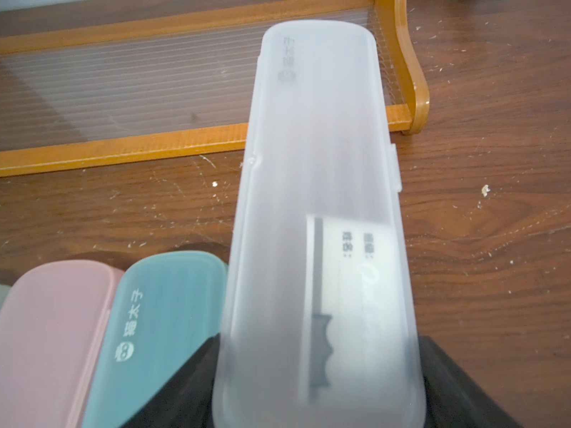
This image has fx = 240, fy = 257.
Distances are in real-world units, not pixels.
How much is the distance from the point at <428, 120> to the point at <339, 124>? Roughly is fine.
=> 15 cm
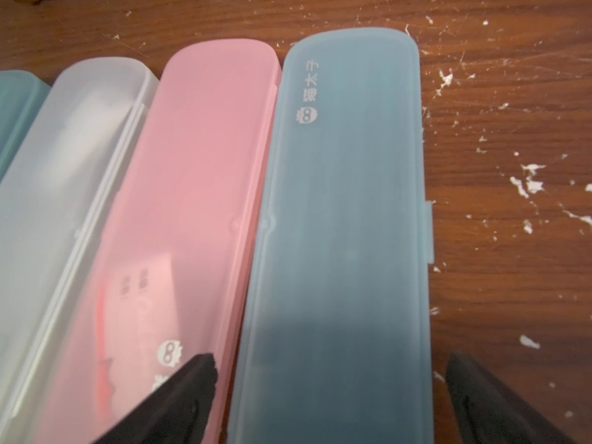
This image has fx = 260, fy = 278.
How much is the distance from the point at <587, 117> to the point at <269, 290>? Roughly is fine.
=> 18 cm
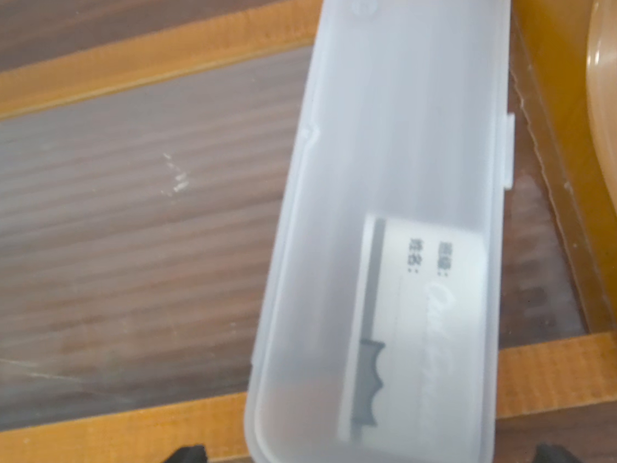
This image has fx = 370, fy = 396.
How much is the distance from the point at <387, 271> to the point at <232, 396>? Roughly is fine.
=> 7 cm
